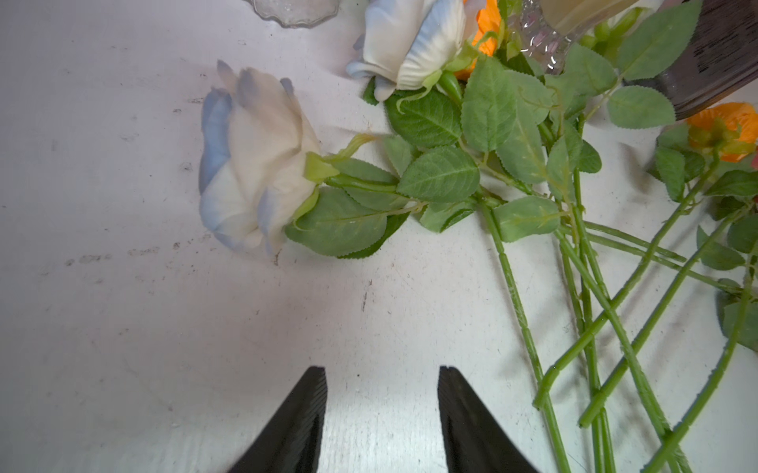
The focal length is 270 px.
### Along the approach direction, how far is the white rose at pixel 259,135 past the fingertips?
It's 41 mm.

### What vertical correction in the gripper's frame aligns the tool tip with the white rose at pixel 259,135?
It's 74 mm up.

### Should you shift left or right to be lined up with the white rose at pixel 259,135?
Left, that's it.

